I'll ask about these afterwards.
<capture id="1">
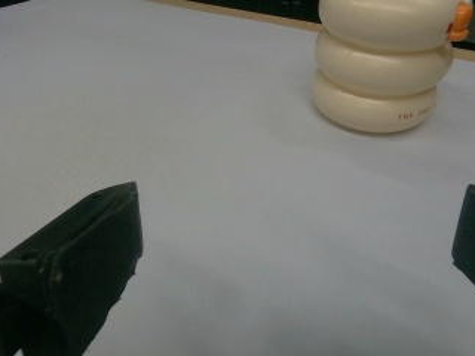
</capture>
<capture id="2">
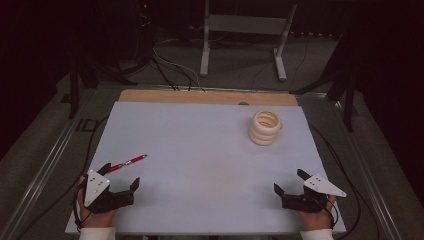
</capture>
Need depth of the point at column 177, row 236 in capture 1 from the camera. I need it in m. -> 0.187 metres
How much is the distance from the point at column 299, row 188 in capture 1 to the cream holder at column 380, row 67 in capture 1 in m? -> 0.100 metres
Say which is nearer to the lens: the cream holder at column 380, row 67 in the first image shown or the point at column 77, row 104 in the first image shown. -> The cream holder at column 380, row 67 in the first image shown
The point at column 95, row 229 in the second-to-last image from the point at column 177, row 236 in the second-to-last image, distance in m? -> 0.120 metres
